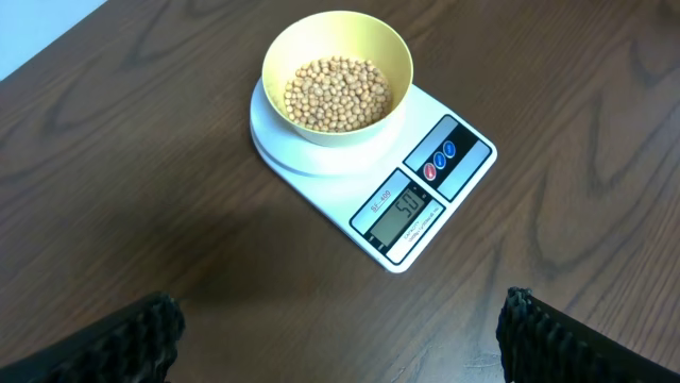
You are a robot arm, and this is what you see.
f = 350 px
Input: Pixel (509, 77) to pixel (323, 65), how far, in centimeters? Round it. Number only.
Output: 20
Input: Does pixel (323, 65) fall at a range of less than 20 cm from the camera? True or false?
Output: False
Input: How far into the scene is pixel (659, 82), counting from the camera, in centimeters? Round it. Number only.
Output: 35
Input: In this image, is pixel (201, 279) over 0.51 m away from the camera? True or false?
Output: False
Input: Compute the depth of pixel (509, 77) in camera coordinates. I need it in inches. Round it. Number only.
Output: 14
